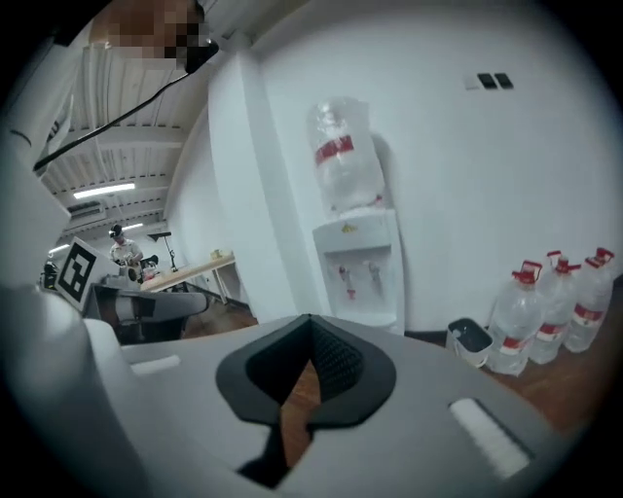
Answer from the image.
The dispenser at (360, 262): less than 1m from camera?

Yes.

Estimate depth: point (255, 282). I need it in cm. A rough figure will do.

The depth is 99cm.

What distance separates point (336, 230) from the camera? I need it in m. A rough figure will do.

It's about 0.49m away.

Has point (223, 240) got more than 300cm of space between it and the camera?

No.

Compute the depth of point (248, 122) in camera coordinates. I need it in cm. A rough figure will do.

I'd say 67cm.

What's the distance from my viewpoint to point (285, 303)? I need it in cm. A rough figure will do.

Point (285, 303) sits about 87cm away.

